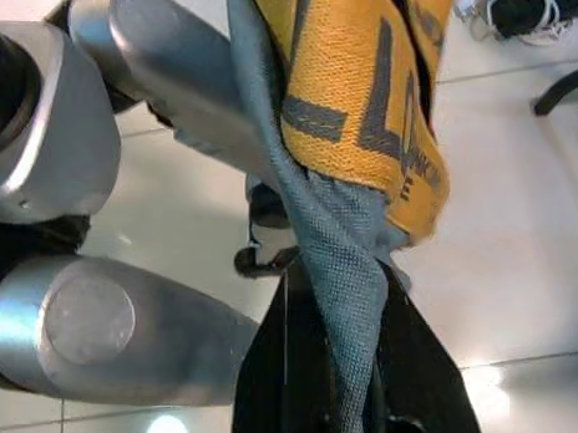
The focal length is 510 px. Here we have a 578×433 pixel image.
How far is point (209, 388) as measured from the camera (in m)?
0.40

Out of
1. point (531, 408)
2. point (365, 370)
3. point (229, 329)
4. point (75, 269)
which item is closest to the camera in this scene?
point (365, 370)

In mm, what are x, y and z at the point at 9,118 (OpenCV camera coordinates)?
(-135, -48, 241)

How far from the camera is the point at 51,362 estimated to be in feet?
0.87

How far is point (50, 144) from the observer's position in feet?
0.83

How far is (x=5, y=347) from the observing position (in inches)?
10.62

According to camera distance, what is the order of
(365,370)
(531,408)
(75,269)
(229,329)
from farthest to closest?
1. (531,408)
2. (229,329)
3. (75,269)
4. (365,370)

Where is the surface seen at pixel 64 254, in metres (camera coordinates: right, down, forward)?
(-0.143, 0.024, 0.321)

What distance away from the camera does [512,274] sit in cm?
88.2

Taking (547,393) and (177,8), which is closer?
(177,8)

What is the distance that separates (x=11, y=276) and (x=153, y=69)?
0.15 meters

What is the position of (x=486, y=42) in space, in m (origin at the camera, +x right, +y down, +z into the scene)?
(0.414, -0.364, 1.030)

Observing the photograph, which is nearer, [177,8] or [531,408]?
[177,8]

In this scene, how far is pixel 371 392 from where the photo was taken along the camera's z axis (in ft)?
0.22

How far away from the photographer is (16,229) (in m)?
0.29

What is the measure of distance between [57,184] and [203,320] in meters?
0.15

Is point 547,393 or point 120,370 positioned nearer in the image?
point 120,370

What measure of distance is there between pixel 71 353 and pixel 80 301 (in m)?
0.03

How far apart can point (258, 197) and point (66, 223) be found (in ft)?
0.91

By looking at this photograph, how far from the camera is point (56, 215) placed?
0.28m

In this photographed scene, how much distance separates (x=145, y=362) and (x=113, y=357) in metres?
0.03

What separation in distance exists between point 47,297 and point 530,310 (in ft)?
2.67

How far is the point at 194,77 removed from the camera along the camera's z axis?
14.00 inches
